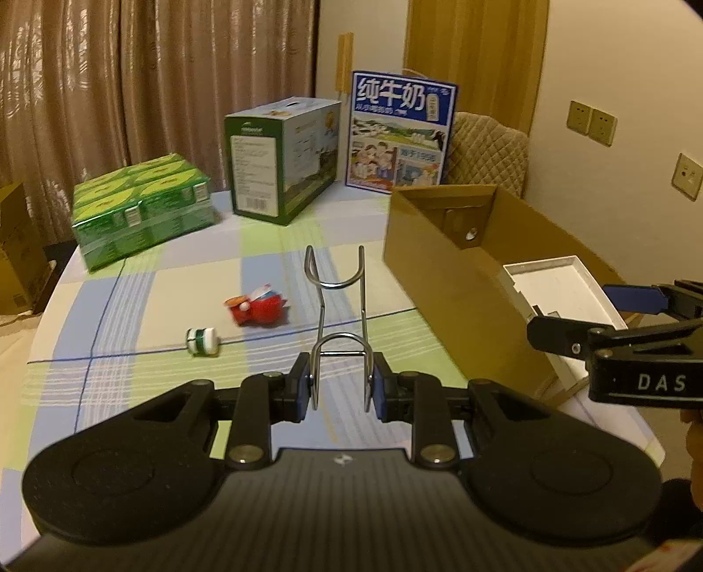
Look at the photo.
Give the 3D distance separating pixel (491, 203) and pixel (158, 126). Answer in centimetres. 136.2 cm.
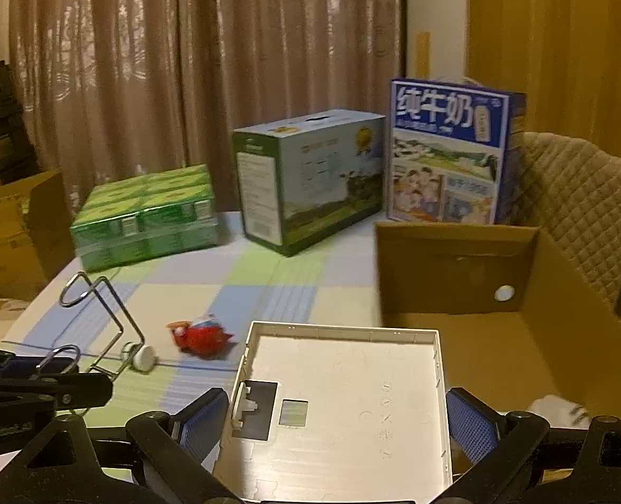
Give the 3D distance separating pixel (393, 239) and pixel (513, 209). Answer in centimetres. 39.4 cm.
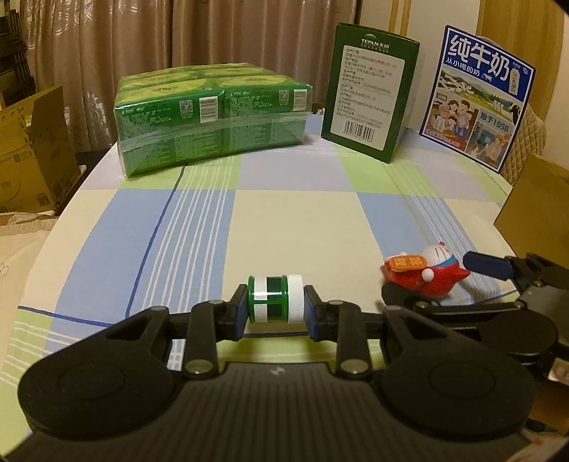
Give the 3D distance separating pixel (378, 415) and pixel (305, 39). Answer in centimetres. 133.8 cm.
